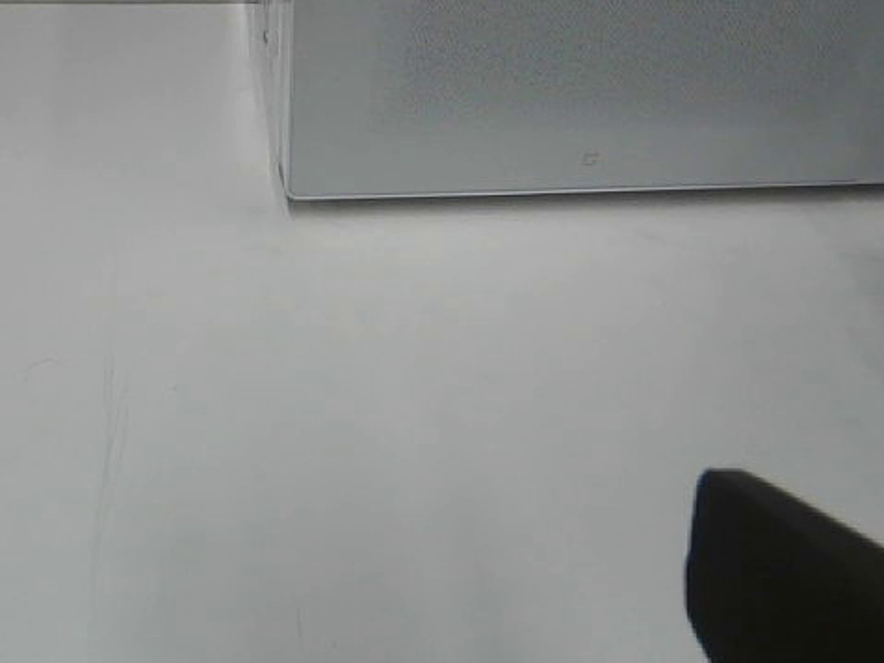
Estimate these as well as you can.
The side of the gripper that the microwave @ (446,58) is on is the right.
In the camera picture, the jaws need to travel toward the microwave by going up.
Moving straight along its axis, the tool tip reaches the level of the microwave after 14.7 inches.
